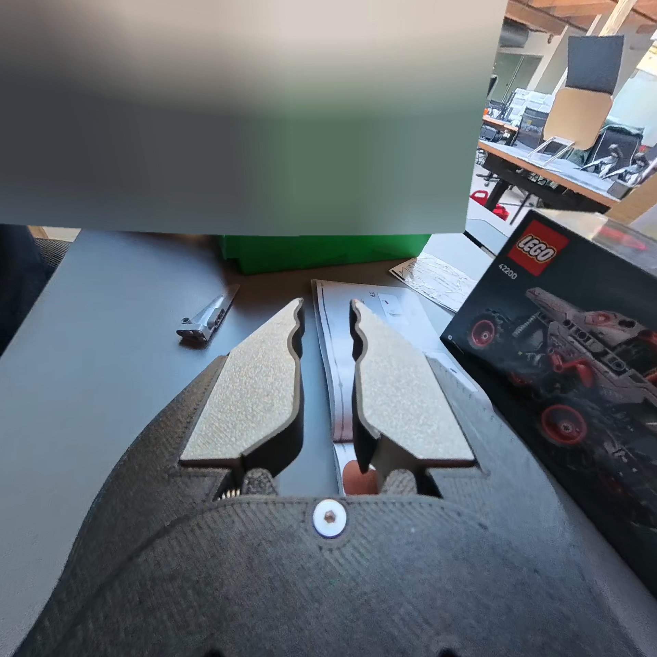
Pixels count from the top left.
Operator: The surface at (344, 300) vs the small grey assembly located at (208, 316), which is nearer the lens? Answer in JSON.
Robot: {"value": "small grey assembly located at (208, 316)"}
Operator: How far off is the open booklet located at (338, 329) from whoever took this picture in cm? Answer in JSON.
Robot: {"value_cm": 26.2}
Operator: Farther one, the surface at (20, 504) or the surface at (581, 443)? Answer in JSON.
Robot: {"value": "surface at (581, 443)"}
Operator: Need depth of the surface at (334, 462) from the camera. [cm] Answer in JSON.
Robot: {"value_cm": 18.4}
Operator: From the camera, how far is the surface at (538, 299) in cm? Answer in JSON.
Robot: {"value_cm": 20.1}
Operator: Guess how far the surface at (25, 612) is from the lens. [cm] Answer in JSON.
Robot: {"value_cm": 11.7}
